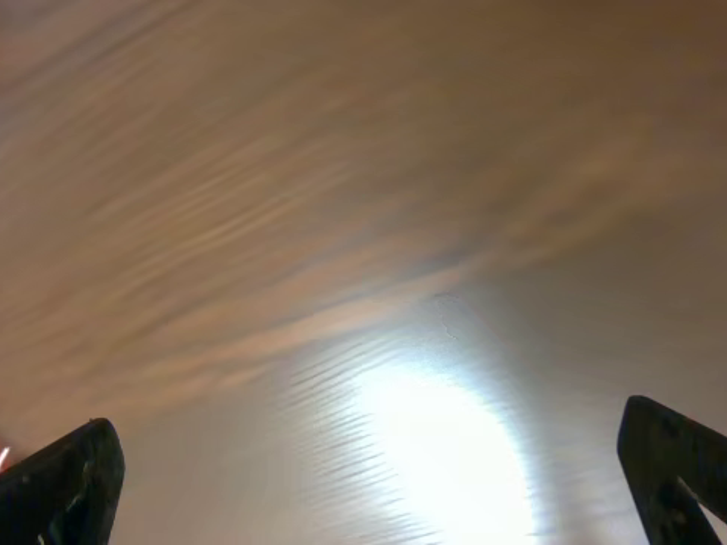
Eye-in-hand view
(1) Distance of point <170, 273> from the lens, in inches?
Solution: 11.4 in
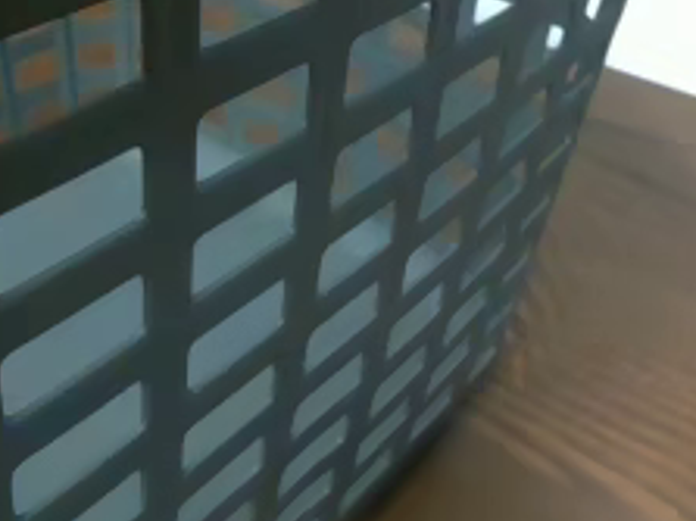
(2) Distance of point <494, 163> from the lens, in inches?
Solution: 9.9 in
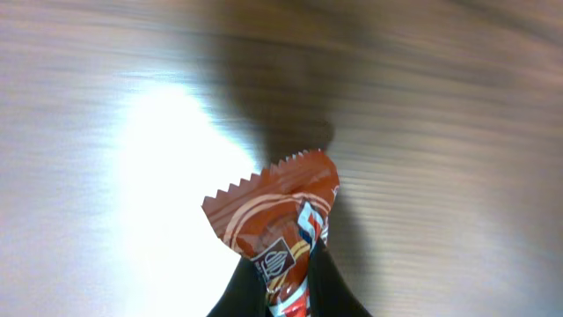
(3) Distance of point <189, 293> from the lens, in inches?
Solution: 6.0 in
